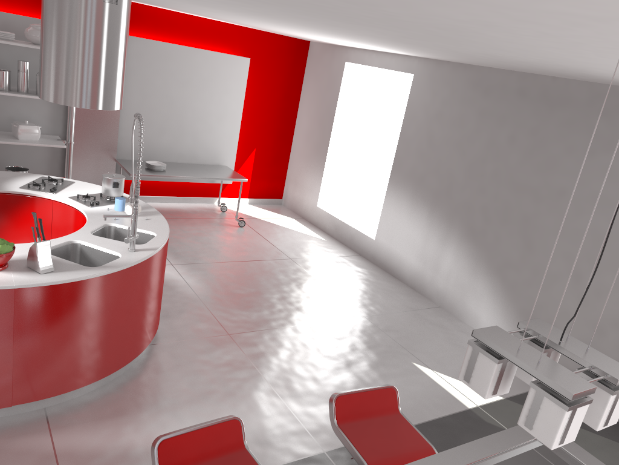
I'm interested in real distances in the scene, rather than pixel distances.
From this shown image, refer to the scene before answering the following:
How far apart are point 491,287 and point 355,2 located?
386 cm

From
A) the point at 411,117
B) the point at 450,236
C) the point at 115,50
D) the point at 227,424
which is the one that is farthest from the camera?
the point at 411,117

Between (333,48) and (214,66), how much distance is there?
1733 millimetres

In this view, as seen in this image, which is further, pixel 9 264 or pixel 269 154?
pixel 269 154

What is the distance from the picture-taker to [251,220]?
25.5 feet

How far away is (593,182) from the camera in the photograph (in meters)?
4.58

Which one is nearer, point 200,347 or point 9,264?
point 9,264

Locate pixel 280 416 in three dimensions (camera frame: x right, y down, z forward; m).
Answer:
(-0.20, 1.26, 3.68)

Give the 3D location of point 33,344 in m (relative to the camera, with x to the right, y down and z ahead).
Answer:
(-1.60, 0.65, 3.11)

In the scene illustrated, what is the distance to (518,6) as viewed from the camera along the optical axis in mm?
1661

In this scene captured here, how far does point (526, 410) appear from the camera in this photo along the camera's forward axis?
4.31ft

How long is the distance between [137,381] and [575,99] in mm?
4279

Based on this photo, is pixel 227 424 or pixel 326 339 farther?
pixel 326 339

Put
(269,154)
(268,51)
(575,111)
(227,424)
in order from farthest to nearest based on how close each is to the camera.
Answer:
(269,154) > (268,51) > (575,111) > (227,424)

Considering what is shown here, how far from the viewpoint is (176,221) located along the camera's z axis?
7.11 metres

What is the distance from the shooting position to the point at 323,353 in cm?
460

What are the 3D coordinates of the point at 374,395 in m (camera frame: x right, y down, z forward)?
(0.32, 0.81, 2.67)

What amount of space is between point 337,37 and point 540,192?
99.6 inches

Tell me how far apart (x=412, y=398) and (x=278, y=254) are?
2916mm

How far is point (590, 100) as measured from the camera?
4.60 meters

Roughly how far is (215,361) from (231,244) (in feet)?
8.75

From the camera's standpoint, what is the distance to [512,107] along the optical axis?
17.2ft

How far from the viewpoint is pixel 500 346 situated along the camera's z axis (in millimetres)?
1379
